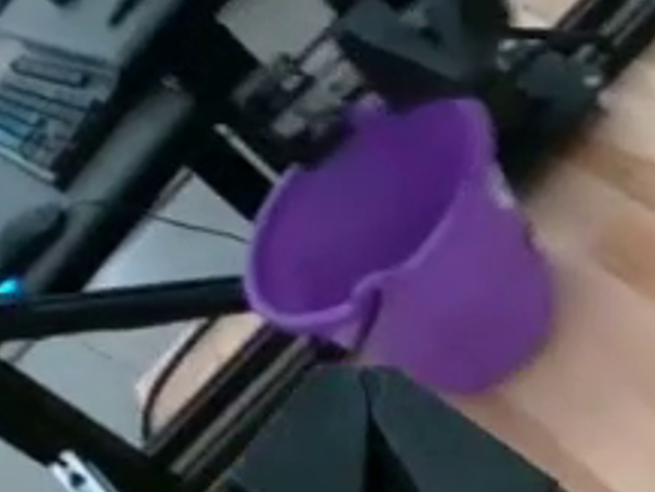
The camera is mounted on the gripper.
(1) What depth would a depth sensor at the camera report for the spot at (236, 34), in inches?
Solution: 40.1 inches
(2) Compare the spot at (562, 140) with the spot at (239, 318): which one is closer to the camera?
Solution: the spot at (562, 140)
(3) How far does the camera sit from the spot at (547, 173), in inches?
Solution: 26.5 inches
